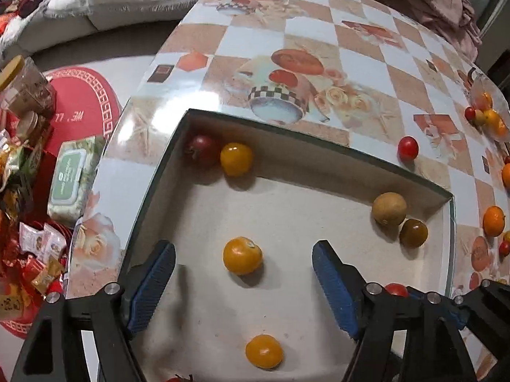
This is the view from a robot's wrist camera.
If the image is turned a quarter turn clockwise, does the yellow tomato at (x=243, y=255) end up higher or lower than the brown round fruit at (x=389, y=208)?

higher

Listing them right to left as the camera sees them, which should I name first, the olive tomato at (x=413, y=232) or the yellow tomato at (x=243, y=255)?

the olive tomato

